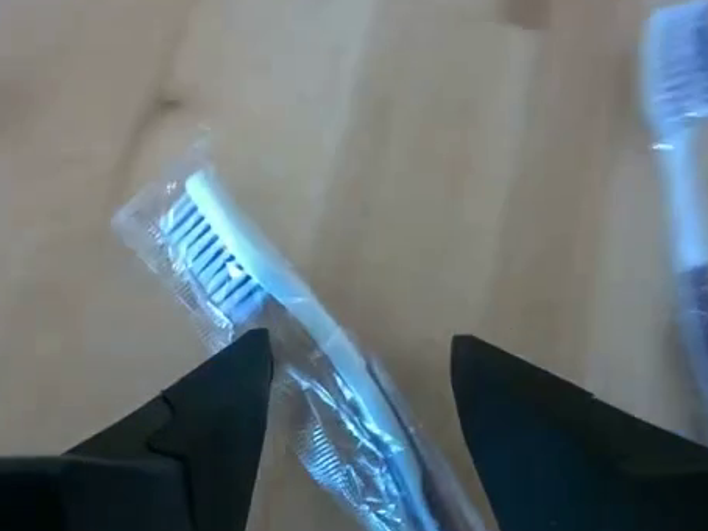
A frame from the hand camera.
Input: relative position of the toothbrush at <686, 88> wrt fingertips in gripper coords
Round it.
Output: 8 cm to the right; 5 cm up; 4 cm forward
